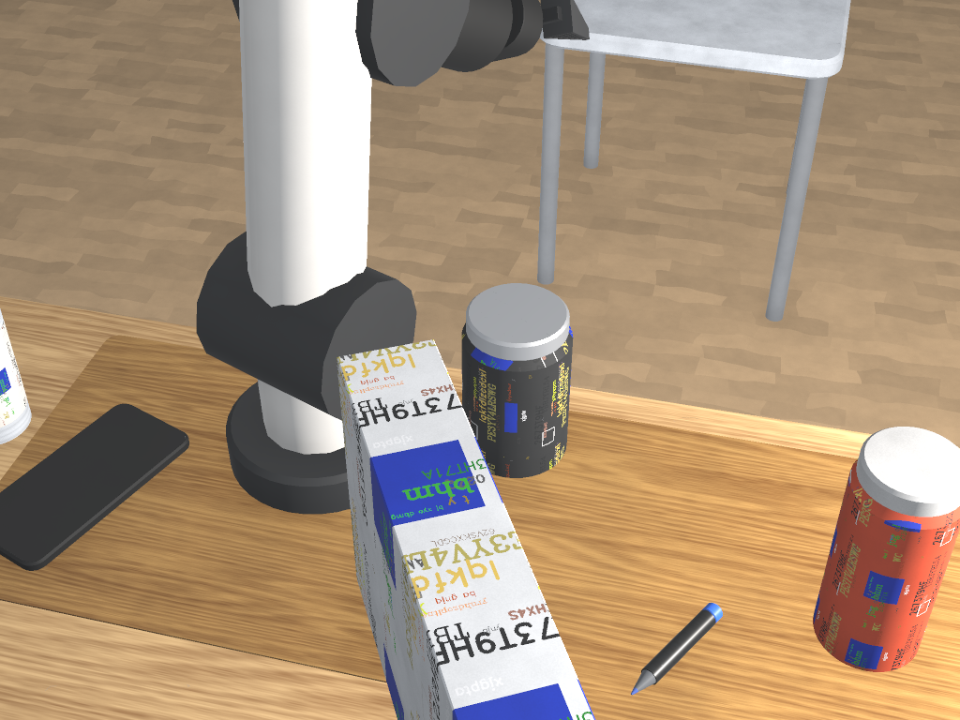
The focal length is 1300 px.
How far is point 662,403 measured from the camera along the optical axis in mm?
991

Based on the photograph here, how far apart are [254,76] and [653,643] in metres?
0.42

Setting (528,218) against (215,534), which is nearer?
(215,534)

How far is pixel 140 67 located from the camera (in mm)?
2774

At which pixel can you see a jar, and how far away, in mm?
(890,548), 725 mm

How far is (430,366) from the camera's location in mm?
728

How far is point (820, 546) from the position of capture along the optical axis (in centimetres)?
87.8

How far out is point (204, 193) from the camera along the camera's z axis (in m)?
2.39

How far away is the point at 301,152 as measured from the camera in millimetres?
761

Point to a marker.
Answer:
(678, 647)

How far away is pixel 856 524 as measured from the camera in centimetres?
73.6

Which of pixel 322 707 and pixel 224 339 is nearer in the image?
pixel 322 707

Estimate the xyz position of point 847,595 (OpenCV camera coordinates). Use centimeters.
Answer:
(21.6, 13.9, 76.6)

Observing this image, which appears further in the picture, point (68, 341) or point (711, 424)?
point (68, 341)

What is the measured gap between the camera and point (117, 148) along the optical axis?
251.6cm

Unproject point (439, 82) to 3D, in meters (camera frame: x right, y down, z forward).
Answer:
(-0.085, -0.581, 2.723)

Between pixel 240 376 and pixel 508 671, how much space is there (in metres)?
0.50

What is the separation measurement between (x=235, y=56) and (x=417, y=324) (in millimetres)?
1025

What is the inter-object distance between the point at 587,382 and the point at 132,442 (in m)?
1.12
